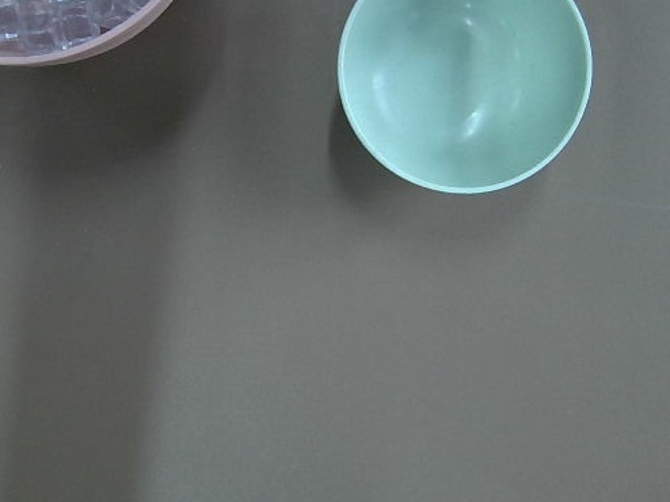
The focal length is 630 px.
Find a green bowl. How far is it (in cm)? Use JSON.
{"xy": [467, 53], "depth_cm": 38.8}
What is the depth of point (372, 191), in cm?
39.4
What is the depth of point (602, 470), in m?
0.39
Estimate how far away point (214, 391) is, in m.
0.39
